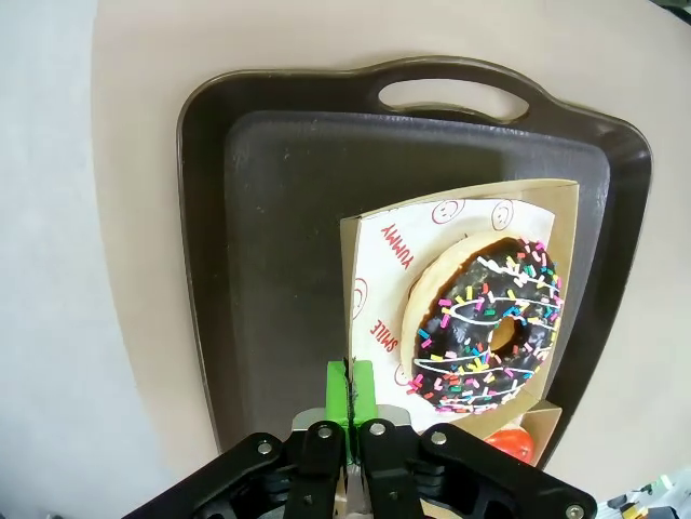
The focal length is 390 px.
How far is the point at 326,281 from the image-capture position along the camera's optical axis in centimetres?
23.9

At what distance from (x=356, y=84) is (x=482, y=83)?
0.211 feet

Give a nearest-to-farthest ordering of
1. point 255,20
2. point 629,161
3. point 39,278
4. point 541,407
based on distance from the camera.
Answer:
point 255,20 < point 629,161 < point 39,278 < point 541,407

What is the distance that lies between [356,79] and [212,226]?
0.112 metres

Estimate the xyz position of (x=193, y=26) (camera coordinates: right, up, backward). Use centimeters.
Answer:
(-8.4, 13.3, -17.9)

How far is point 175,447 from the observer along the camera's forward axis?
29.7 centimetres

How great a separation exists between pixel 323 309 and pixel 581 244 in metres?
0.184

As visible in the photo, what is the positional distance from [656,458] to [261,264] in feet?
1.968

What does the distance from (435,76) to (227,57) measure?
11.2cm

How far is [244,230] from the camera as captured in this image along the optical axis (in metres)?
0.223

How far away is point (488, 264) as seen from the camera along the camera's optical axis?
14.5 centimetres

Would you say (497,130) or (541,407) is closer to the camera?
(497,130)

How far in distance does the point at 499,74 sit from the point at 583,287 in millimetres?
172

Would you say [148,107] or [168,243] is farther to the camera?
[168,243]

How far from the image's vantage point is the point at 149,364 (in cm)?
26.2

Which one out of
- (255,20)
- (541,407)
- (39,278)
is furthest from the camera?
(541,407)

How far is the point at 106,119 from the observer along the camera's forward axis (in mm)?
194

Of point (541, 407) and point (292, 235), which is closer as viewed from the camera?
point (292, 235)

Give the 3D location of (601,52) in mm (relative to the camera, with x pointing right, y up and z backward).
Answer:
(169, 140, -190)

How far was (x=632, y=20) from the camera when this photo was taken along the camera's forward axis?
7.05 inches

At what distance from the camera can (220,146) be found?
20.1 cm

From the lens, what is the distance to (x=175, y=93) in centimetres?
19.3

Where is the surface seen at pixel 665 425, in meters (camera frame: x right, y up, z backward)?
(0.416, -0.208, -0.351)
